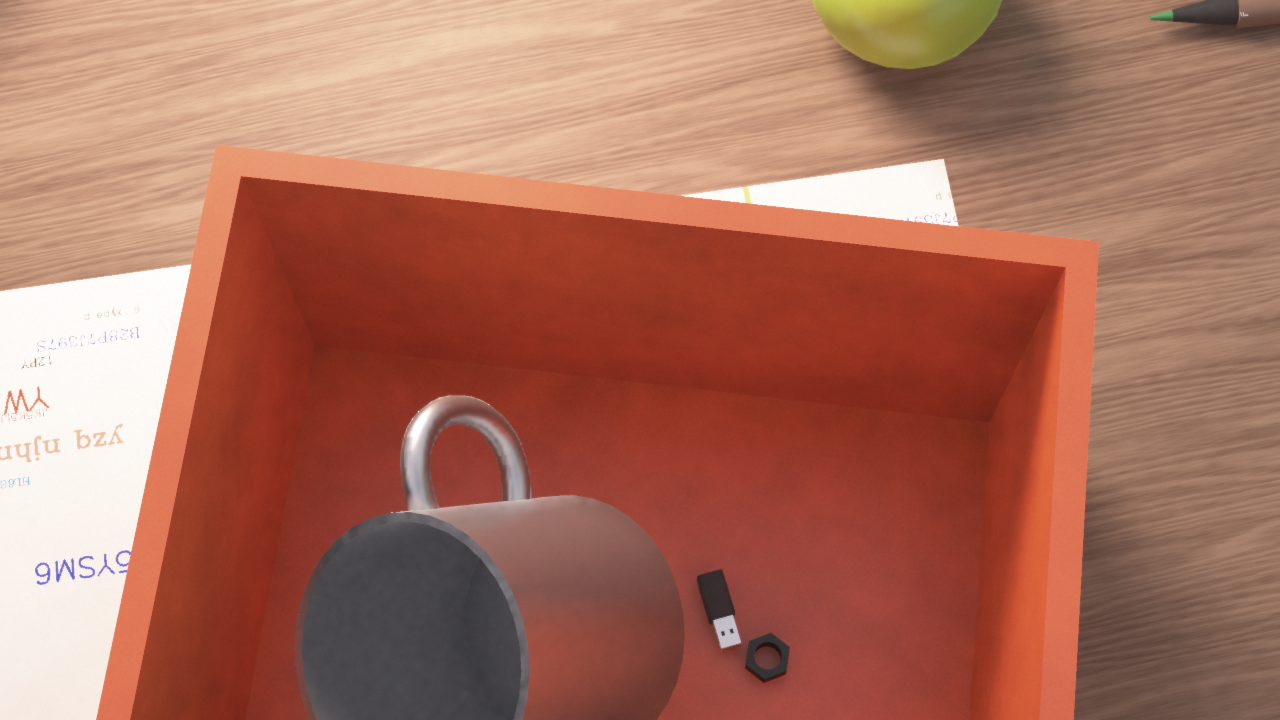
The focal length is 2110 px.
Tell me how far it is between the nut at (771, 643) and the plug at (719, 608).
1.0 inches.
Kindly provide the distance between the mug at (452, 621) and point (185, 511).
4.3 inches.
For this image, determine the depth of the nut at (771, 643).
32.3 inches.
what is distance of the mug at (452, 621) to the camera
29.5 inches.
Range to point (915, 26)?
33.8 inches.
Need depth of point (684, 349) from the camera.
32.3 inches.
